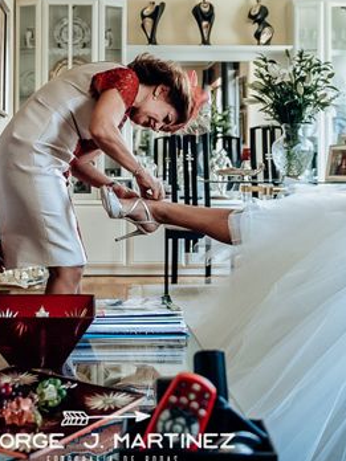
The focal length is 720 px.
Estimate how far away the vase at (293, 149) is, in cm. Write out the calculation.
Endpoints: (296, 125), (296, 180)
True size ≈ 28.1 cm
Apparent size = 180 − 125 = 55 px
Depth = focal length × true size / apparent size = 720 × 28.1 / 55 = 367.9 cm
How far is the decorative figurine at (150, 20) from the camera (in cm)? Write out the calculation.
Endpoints: (159, 2), (149, 45)
True size ≈ 37.2 cm
Apparent size = √((159 − 149)² + (45 − 2)²) = 44 px
Depth = focal length × true size / apparent size = 720 × 37.2 / 44 = 608.7 cm
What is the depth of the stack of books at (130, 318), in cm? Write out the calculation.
Endpoints: (86, 330), (188, 330)
True size ≈ 22.3 cm
Apparent size = 188 − 86 = 102 px
Depth = focal length × true size / apparent size = 720 × 22.3 / 102 = 157.4 cm
